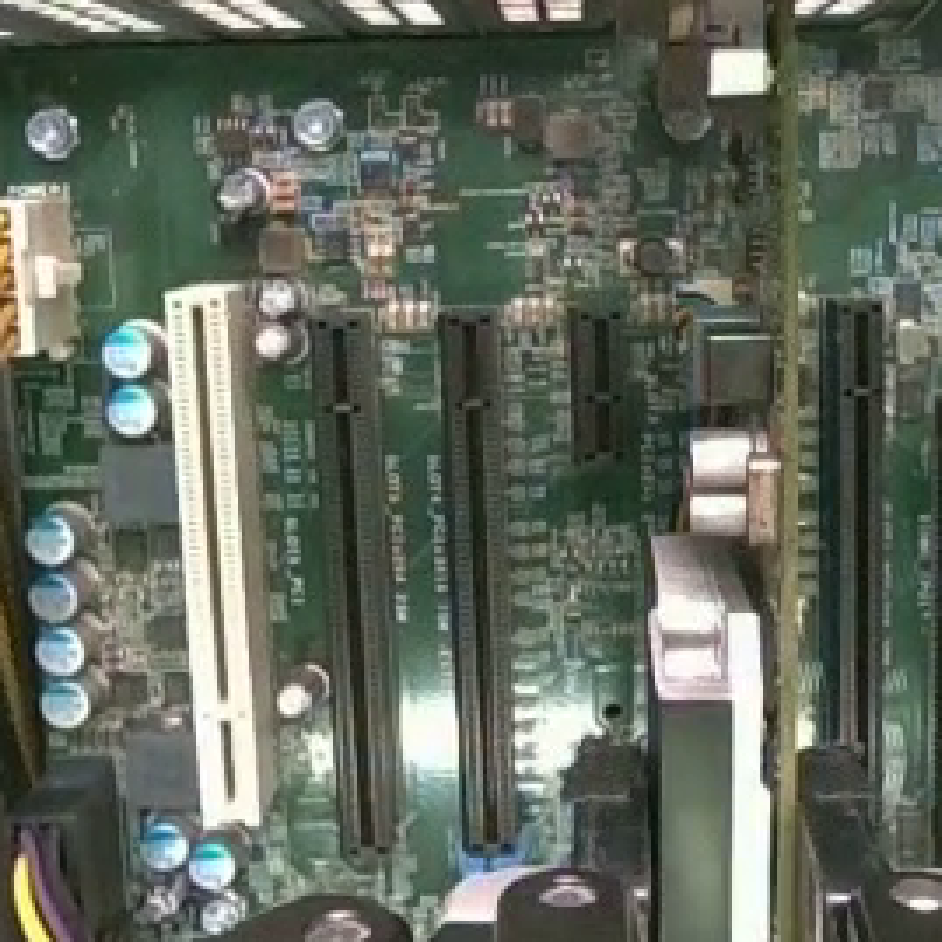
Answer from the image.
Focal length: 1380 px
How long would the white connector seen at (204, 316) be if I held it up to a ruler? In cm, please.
around 8.5 cm
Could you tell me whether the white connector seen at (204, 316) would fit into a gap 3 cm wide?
yes
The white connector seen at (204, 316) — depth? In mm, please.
around 208 mm
